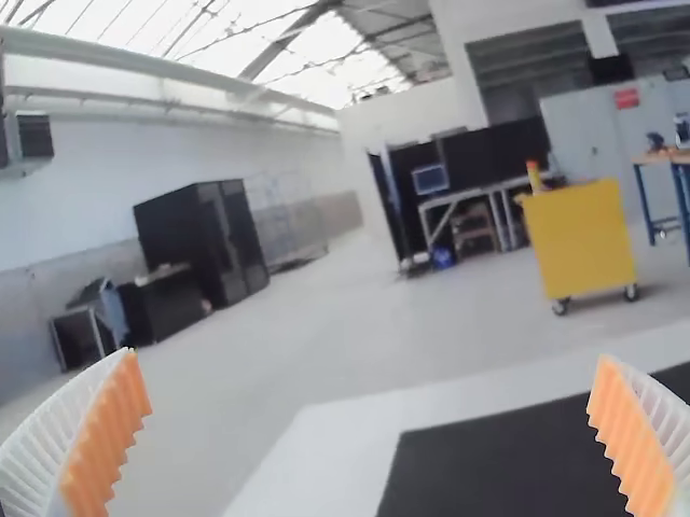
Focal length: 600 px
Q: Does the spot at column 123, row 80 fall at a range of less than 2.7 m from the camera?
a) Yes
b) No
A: b
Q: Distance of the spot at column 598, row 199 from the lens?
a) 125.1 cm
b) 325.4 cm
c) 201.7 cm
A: b
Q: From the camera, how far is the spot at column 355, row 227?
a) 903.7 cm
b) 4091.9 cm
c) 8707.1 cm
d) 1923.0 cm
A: a
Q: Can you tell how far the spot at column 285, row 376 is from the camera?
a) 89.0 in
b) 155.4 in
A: b
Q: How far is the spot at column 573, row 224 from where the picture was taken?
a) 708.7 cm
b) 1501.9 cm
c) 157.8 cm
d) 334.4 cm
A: d
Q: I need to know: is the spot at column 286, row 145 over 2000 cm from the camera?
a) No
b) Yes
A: a
